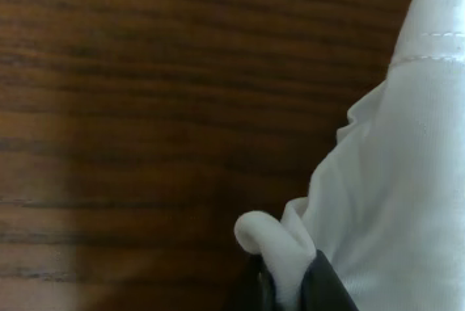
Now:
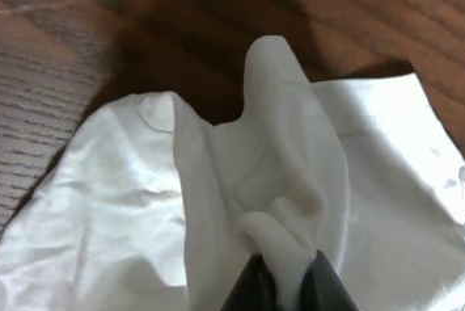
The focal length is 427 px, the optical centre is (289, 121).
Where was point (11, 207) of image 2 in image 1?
out of view
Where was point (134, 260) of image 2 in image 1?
out of view
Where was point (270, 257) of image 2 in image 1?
on the gripper
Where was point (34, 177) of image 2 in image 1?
out of view
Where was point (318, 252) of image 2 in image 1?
on the gripper
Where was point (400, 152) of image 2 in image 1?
out of view
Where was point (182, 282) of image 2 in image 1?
out of view
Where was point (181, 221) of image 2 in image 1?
out of view
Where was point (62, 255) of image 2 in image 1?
out of view
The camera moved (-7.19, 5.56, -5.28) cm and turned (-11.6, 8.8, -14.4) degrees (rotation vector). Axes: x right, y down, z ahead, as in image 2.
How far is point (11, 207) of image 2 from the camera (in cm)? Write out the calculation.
In image 1: out of view, so can't triangulate
Estimated depth ≈ 14.4 cm
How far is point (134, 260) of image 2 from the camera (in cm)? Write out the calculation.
In image 1: out of view, so can't triangulate
Estimated depth ≈ 15.4 cm
